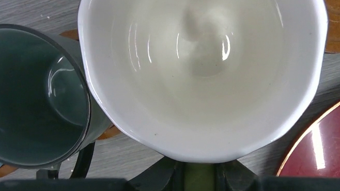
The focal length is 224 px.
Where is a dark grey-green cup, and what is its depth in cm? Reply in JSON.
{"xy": [30, 95], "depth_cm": 19.3}
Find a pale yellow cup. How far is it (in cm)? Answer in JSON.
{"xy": [203, 69], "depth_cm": 11.4}
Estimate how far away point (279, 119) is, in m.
0.080
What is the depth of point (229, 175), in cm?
8.5
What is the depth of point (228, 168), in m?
0.092
